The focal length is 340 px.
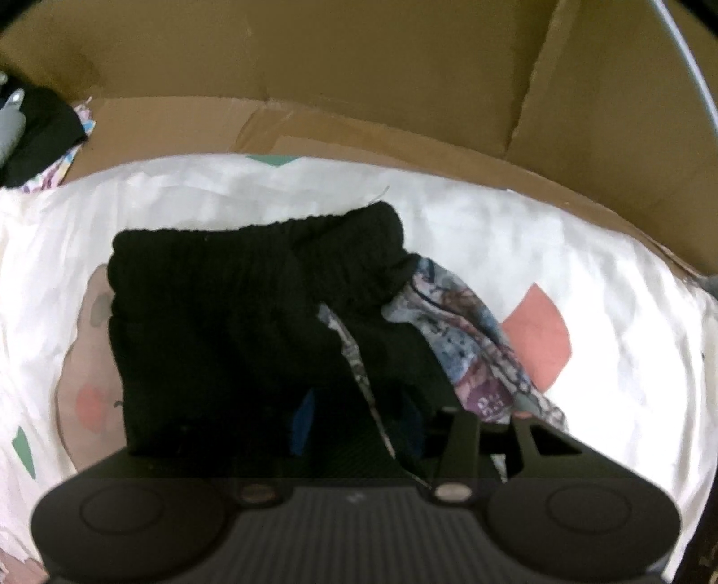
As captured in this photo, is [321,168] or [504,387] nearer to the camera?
[504,387]

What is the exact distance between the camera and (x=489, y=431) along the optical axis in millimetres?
85

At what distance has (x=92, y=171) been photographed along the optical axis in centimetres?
25.3

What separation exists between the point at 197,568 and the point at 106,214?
0.290m

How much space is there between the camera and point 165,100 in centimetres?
27.0

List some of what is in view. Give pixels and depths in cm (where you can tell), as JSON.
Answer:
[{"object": "white printed sheet", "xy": [493, 234], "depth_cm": 19.0}, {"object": "black knit garment", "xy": [224, 324]}]

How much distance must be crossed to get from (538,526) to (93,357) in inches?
10.95

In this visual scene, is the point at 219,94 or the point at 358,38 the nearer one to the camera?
the point at 358,38

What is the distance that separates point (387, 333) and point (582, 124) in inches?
8.14

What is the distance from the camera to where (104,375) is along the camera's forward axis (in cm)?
19.0

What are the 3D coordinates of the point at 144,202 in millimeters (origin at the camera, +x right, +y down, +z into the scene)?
(-168, -88, 212)

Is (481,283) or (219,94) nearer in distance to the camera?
(481,283)

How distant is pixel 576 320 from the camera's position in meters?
0.174

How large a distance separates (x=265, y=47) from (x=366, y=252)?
0.719 ft

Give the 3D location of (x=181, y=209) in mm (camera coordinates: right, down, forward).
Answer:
(-126, -75, 207)

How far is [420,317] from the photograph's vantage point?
0.527ft

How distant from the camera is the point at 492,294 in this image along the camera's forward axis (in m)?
0.183

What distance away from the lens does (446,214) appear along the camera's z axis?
0.195m
